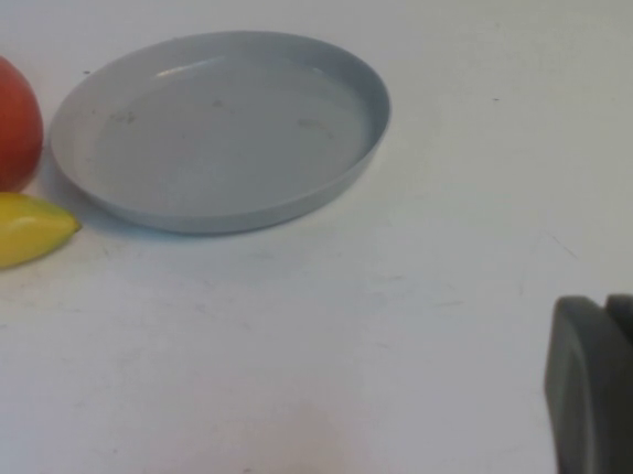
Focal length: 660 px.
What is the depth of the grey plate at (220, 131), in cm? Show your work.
Actual size ≈ 18.1 cm
Edges: (52, 152), (389, 115)
Size in the image = √((389 - 52)² + (152 - 115)²) = 339 px
Distance = focal length · actual size / size in the image = 660 · 18.1 / 339 = 35.2 cm
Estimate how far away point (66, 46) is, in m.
0.457
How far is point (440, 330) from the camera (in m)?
0.277
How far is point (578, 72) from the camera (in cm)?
43.1
